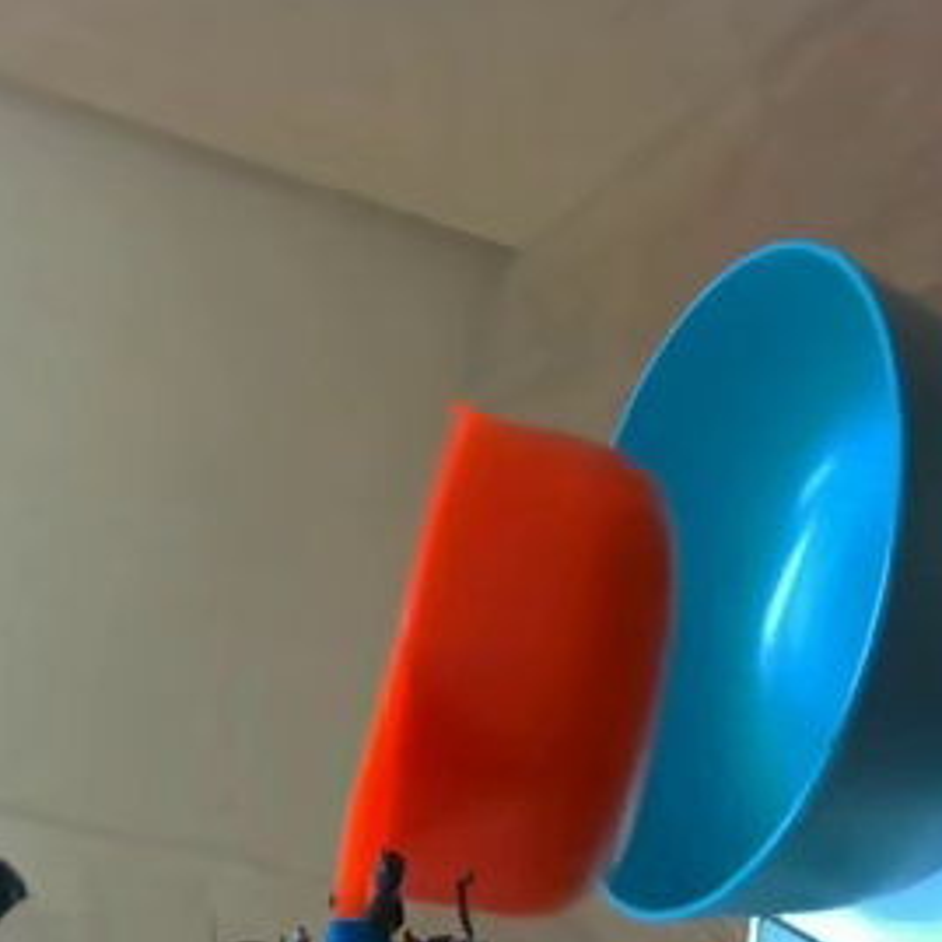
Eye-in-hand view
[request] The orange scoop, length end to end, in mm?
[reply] around 52 millimeters
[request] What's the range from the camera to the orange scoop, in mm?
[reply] Estimated at 124 millimeters.
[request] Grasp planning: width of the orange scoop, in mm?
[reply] My estimate is 31 millimeters.
